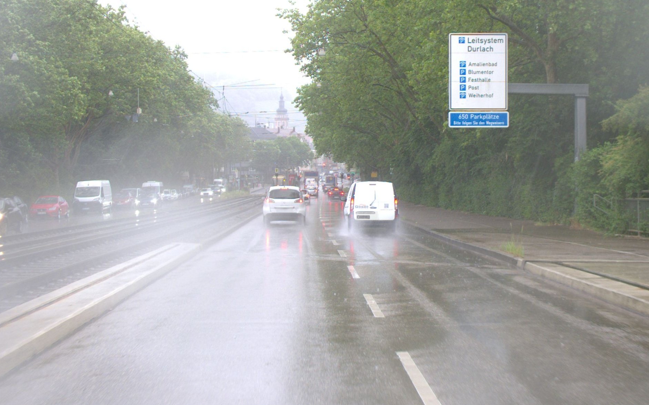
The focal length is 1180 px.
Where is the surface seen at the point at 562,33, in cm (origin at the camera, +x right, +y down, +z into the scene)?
(859, -604, 4253)

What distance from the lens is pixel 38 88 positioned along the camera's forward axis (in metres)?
61.2

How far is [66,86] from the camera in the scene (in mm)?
66205

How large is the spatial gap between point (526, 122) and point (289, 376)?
32764mm

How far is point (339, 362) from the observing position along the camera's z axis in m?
10.2

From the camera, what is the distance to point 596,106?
39374mm

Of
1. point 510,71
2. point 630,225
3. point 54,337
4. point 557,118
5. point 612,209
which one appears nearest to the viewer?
point 54,337

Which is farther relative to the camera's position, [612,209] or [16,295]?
[612,209]

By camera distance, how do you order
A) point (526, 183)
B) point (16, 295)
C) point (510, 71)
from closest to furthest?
1. point (16, 295)
2. point (510, 71)
3. point (526, 183)

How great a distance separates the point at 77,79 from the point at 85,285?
188 ft

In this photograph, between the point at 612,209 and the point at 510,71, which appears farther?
the point at 510,71

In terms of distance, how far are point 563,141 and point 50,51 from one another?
35.8 m

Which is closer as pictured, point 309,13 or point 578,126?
point 578,126

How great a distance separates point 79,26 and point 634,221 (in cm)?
4692

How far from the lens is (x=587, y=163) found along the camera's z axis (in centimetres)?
3703

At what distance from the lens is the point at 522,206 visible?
48681 millimetres

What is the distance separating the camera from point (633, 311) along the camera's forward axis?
14801 millimetres

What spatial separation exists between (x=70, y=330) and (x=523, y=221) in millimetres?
32006

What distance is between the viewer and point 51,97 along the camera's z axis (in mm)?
71801

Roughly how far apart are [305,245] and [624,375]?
38.8m

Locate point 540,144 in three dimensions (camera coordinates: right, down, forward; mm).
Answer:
(7431, -1976, 40649)

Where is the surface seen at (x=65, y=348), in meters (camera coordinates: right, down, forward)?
(-2.44, 1.37, 11.16)

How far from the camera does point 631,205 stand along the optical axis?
32218mm
